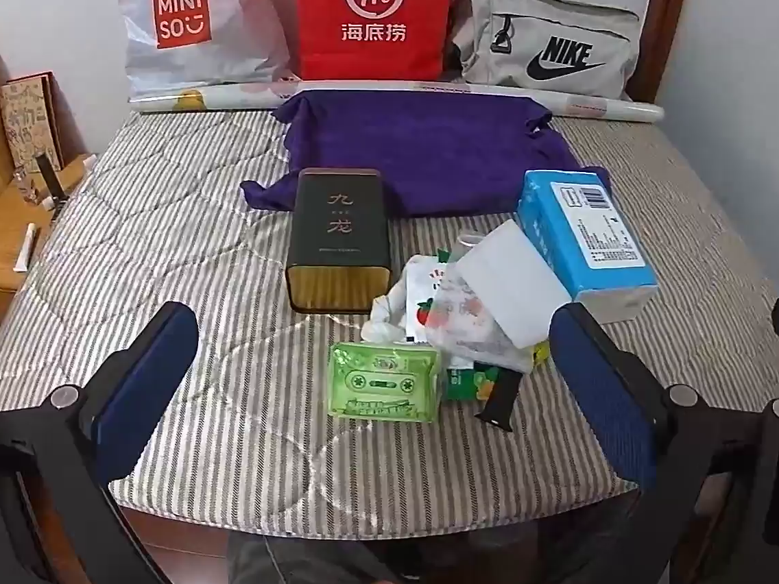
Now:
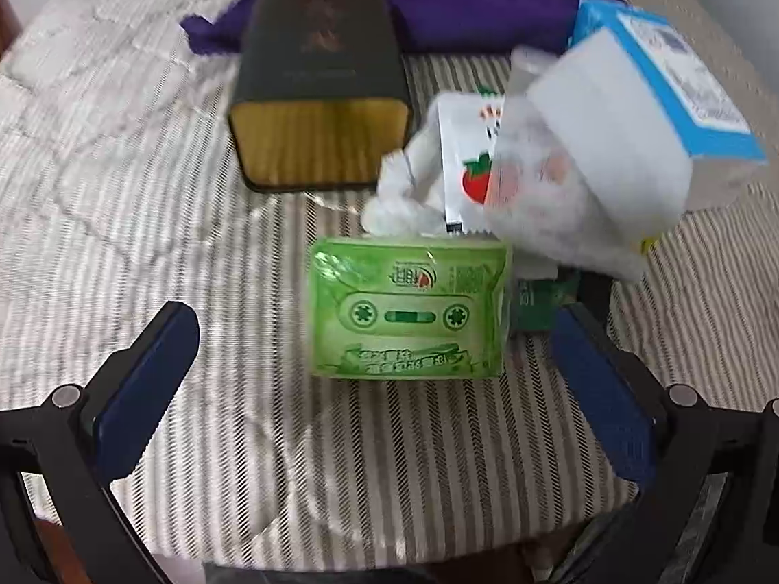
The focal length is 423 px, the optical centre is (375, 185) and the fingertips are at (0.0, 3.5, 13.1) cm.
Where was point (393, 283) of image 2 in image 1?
[374, 366]
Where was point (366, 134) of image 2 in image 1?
[366, 282]
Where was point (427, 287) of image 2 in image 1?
[392, 369]
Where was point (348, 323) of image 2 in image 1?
[350, 386]
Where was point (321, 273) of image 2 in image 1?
[337, 360]
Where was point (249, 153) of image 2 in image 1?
[295, 290]
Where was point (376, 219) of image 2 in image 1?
[368, 333]
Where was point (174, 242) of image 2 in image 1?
[245, 339]
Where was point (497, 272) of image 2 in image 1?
[430, 364]
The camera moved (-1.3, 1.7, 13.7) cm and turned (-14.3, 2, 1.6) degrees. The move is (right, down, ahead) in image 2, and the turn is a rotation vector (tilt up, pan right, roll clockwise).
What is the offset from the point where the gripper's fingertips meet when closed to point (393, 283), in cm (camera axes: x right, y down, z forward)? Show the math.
Match in image 1: (374, 366)
Lens distortion: too large to triangulate
Depth by eye ≈ 14.1 cm
Right of the camera = (x - centre x) * depth / focal length = (393 - 375) * 14.1 / 423 = 0.6 cm
Down from the camera = (y - centre y) * depth / focal length = (283 - 185) * 14.1 / 423 = 3.3 cm
Offset = (right, down, depth) - fingertips = (0.6, 3.3, 14.1) - (0.0, 3.5, 13.1) = (0.6, -0.2, 1.0) cm
Would the fingertips close on that exact spot? maybe
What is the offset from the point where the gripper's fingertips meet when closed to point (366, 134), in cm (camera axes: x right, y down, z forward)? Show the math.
Match in image 1: (366, 282)
Lens distortion: too large to triangulate
Depth by eye ≈ 18.4 cm
Right of the camera = (x - centre x) * depth / focal length = (366 - 375) * 18.4 / 423 = -0.4 cm
Down from the camera = (y - centre y) * depth / focal length = (134 - 185) * 18.4 / 423 = -2.2 cm
Offset = (right, down, depth) - fingertips = (-0.4, -2.2, 18.4) - (0.0, 3.5, 13.1) = (-0.4, -5.7, 5.3) cm
Would the fingertips close on that exact spot? no
